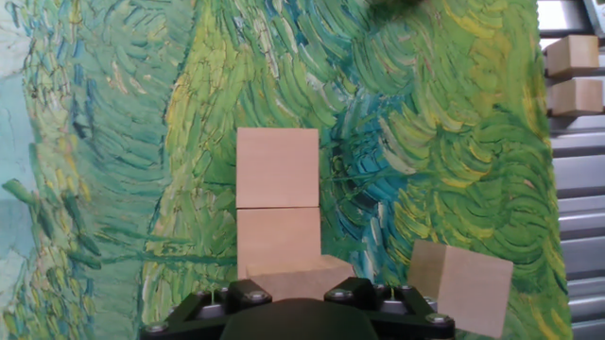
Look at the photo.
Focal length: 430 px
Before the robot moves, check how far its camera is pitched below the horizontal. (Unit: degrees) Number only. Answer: 80
